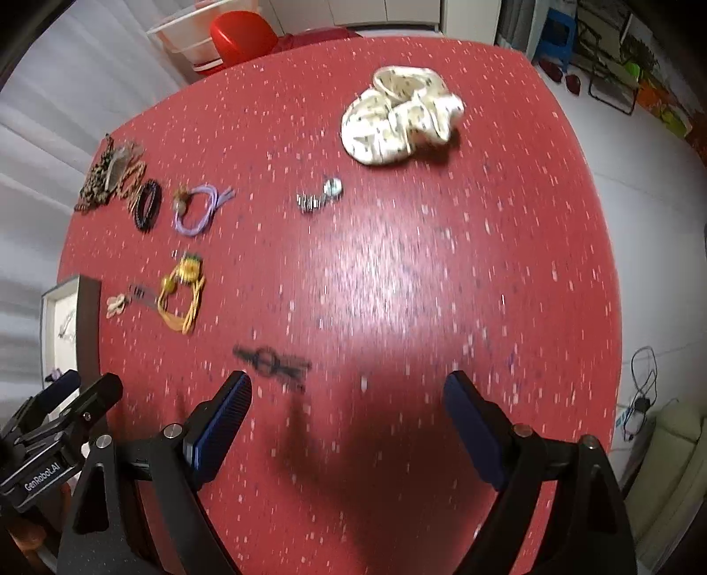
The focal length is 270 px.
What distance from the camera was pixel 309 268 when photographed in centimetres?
18.3

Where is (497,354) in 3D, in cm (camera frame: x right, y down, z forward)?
(9.8, 3.4, 15.4)

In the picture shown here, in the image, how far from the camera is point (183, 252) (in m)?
0.21

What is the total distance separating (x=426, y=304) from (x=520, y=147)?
167 millimetres

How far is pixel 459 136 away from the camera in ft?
0.59

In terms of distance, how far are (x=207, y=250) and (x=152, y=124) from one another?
0.989 feet

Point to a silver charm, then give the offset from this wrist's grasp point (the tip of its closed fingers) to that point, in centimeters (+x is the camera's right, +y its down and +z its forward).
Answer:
[320,201], offset (-2.0, -11.0, 6.0)

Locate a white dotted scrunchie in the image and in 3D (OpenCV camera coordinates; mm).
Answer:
[397,117], at (36, -127, 155)

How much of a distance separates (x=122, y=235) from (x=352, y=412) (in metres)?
0.31

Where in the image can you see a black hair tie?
(272, 362)

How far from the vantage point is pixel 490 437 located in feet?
0.22

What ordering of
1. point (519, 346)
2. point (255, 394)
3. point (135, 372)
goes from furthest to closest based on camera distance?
point (135, 372)
point (255, 394)
point (519, 346)

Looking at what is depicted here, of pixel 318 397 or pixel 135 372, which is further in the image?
pixel 135 372

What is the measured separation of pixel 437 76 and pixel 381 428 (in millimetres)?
251

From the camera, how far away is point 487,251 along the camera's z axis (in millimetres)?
165

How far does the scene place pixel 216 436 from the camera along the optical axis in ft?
0.24

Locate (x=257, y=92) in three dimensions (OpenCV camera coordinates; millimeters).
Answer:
(-100, -238, 229)

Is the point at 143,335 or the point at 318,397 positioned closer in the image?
the point at 318,397

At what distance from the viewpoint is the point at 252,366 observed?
180 millimetres

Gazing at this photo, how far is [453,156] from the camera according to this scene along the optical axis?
0.585 ft
